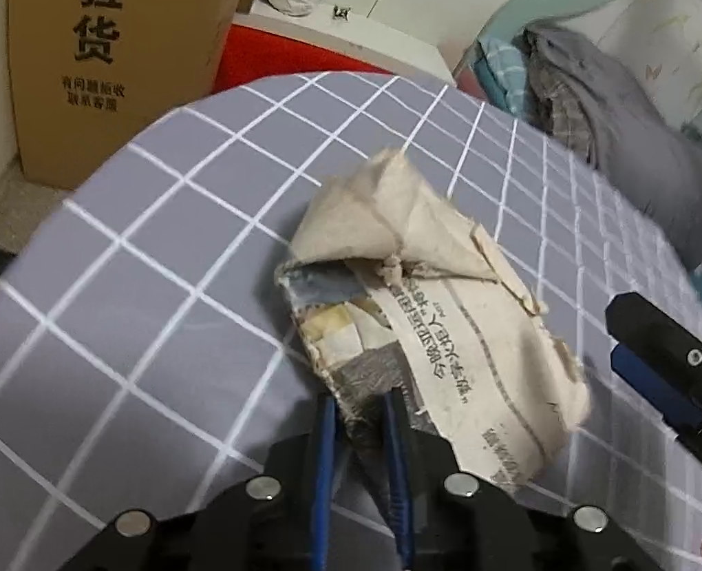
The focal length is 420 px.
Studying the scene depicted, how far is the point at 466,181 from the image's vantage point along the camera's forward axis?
23.2 centimetres

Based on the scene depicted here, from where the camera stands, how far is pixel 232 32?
0.913 m

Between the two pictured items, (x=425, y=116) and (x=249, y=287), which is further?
(x=425, y=116)

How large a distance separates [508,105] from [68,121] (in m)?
1.169

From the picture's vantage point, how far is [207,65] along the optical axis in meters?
0.712

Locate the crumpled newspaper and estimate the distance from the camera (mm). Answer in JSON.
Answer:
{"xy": [418, 307], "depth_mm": 137}

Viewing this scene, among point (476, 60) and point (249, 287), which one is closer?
point (249, 287)

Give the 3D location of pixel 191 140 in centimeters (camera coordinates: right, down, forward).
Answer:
(-6.7, -6.1, 16.2)

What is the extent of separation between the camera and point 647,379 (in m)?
0.163

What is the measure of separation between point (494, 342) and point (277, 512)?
0.101 m

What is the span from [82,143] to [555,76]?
4.028ft

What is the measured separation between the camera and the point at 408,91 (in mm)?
265

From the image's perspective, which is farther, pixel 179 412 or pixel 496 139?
pixel 496 139

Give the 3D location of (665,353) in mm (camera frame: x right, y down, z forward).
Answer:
(112, 23, 119)

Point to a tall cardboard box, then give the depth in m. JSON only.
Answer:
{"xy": [129, 11], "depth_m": 0.549}

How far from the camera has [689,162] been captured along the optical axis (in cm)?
95.5

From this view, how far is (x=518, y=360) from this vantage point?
0.485ft

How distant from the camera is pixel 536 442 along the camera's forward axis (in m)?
0.139

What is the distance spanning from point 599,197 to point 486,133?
5.42 inches
